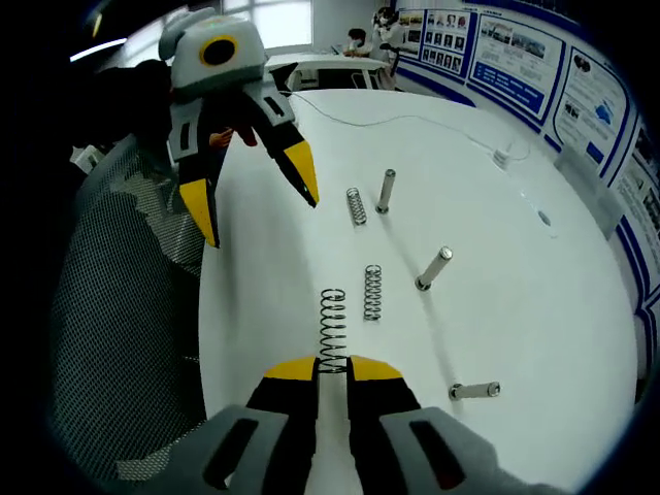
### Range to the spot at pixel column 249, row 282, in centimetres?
20.5

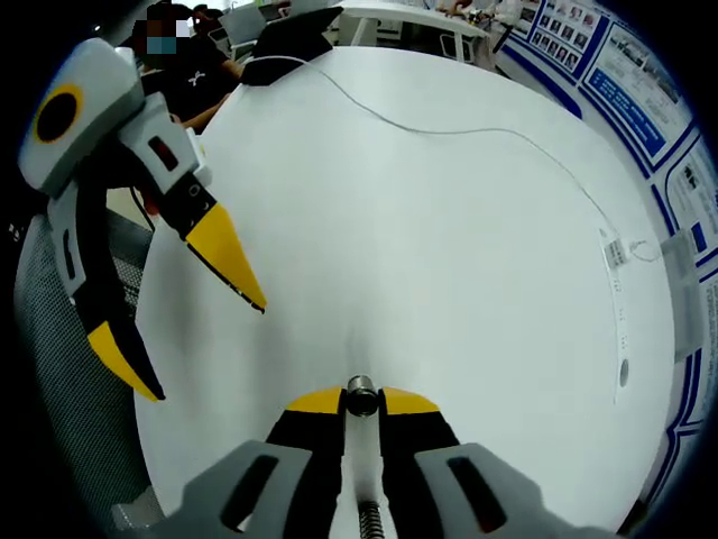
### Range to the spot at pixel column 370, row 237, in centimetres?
18.5

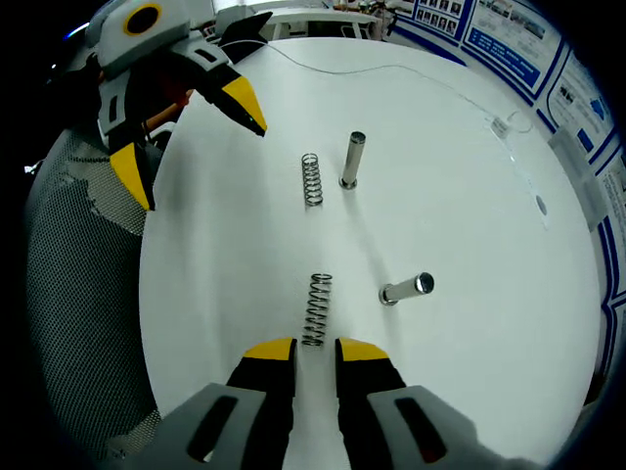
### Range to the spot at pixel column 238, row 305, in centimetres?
14.2

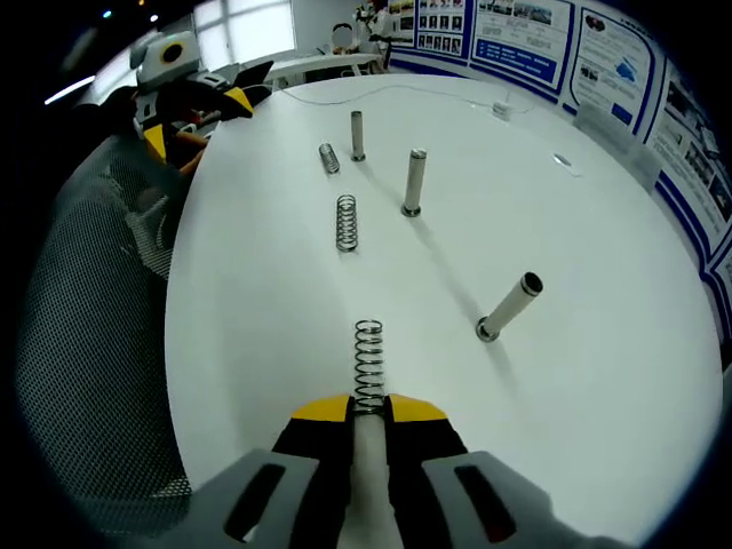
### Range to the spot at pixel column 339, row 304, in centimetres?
15.1

